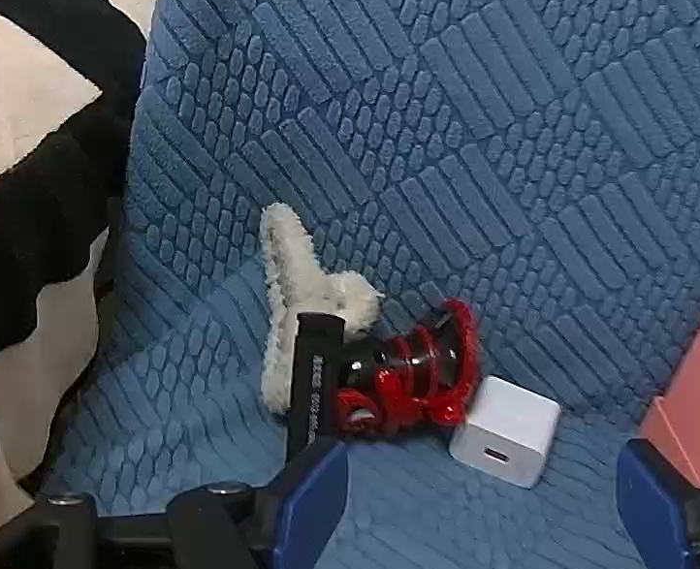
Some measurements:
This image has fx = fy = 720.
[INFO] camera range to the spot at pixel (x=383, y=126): 38 cm
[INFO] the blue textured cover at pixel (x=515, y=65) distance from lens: 36 cm
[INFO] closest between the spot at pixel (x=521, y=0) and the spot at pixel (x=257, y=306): The spot at pixel (x=521, y=0)
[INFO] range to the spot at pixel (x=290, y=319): 39 cm
